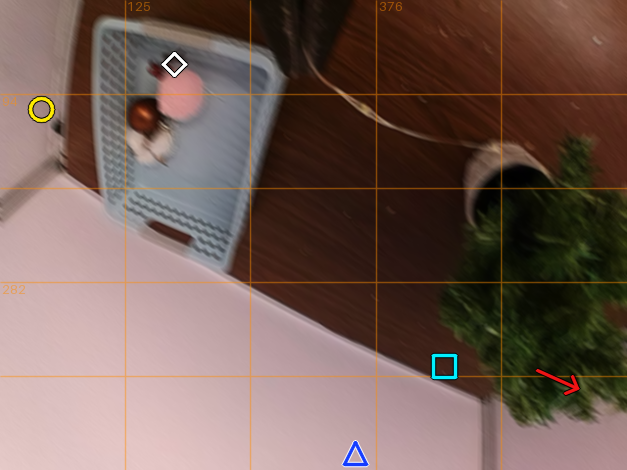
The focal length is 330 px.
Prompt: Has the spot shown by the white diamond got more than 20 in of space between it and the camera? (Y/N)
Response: N.

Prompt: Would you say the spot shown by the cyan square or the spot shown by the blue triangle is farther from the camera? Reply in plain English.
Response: It would be the spot shown by the cyan square.

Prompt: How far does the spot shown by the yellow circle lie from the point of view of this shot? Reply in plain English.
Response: About 16.7 in from the camera.

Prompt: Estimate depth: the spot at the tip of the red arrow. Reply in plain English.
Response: 5.6 in from the camera.

